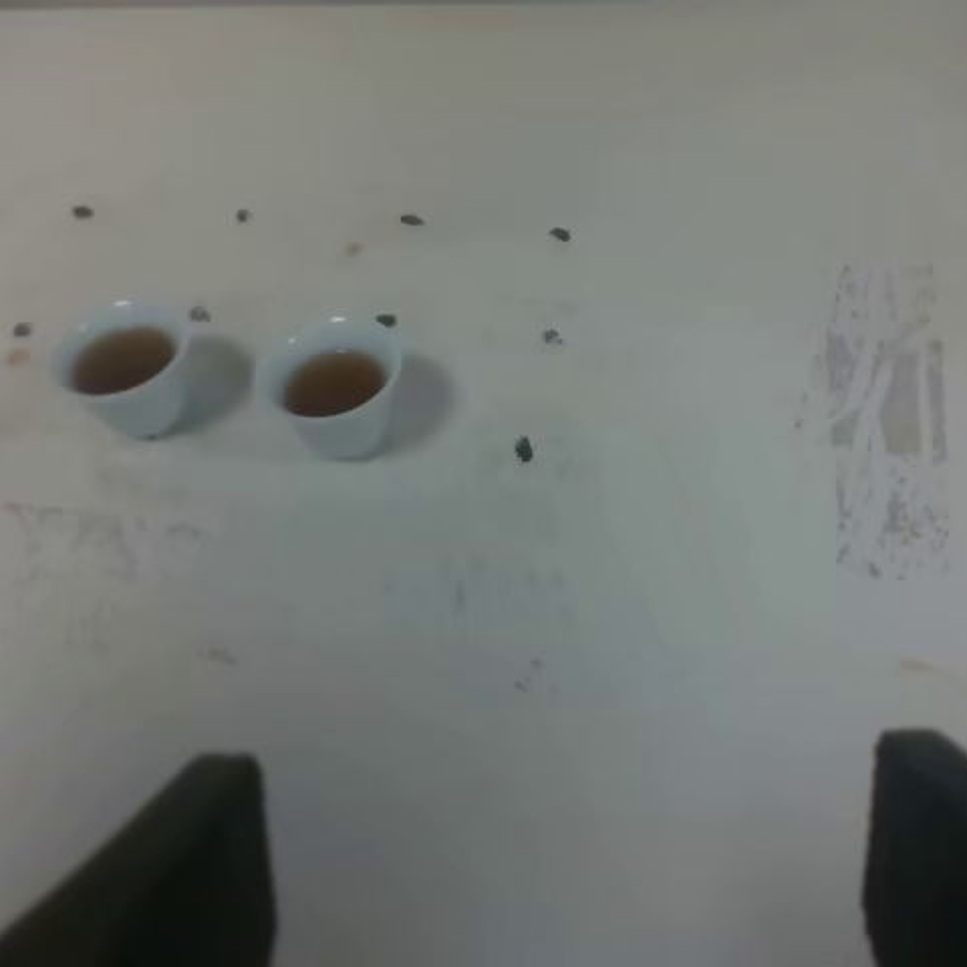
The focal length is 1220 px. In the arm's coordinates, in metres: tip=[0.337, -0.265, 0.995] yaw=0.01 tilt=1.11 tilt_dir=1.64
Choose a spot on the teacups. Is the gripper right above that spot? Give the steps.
Teacups: at (335, 391)
Where the gripper would land: below the picture
Gap right in the picture ≈ -0.091 m
Gap up in the picture ≈ 0.290 m
Picture right, in the arm's axes = (cos(yaw), sin(yaw)) = (cos(0.01), sin(0.01)) = (1.000, 0.010)
Picture up, in the arm's axes = (-sin(yaw), cos(yaw)) = (-0.010, 1.000)
Move = gap right × picture right + gap up × picture up = -0.091 × (1.000, 0.010) + 0.290 × (-0.010, 1.000) = (-0.094, 0.289) m
Goal = tip + move = (0.337, -0.265) + (-0.094, 0.289) = (0.243, 0.024) m
Distance to move = √((-0.094)² + 0.289²) = 0.304 m
Lined up (within 0.02 m)? 0.304 ≥ 0.02, so no
